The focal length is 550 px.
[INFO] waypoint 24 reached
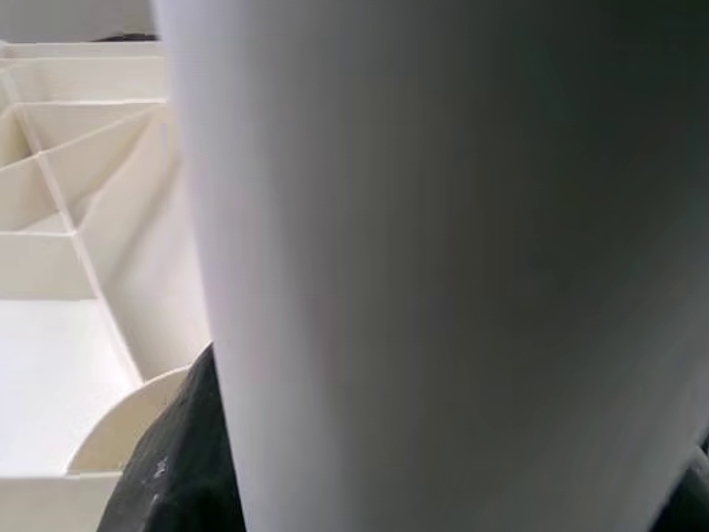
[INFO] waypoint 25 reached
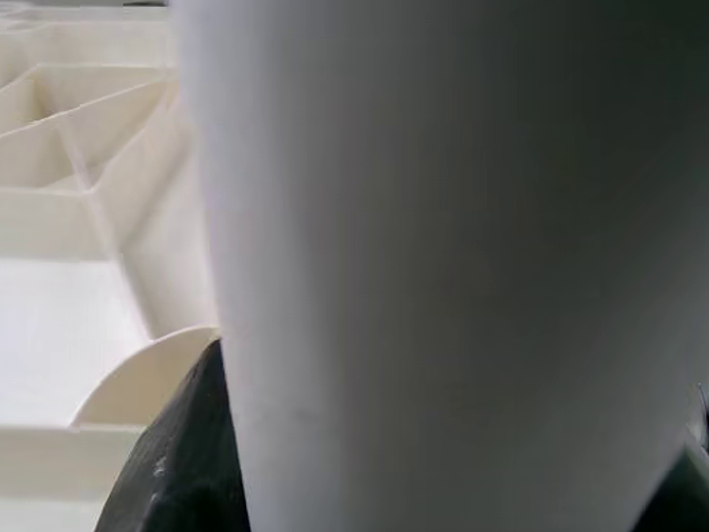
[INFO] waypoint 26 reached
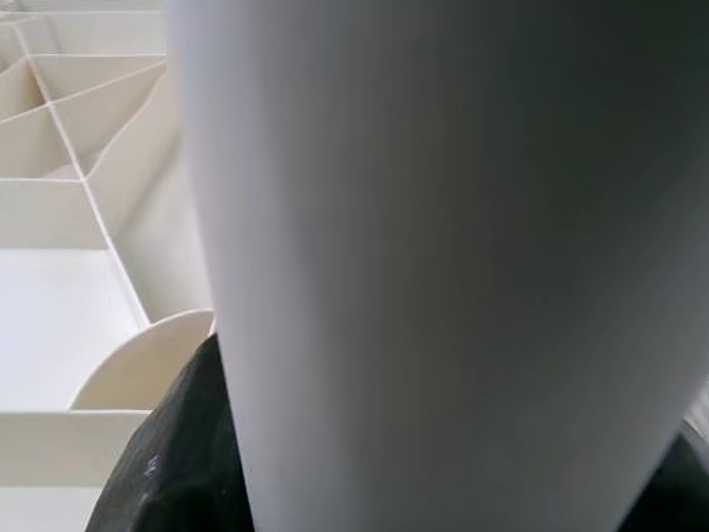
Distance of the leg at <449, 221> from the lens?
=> 4.6 centimetres
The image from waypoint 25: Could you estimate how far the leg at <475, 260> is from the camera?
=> 4.9 centimetres
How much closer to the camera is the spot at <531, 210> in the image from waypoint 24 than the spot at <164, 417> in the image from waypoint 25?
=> 2.2 centimetres
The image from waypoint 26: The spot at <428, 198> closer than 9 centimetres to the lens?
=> yes
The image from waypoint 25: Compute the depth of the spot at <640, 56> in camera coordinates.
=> 4.2 centimetres
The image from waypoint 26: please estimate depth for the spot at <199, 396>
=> 6.4 centimetres
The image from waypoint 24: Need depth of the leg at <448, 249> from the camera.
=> 4.5 centimetres
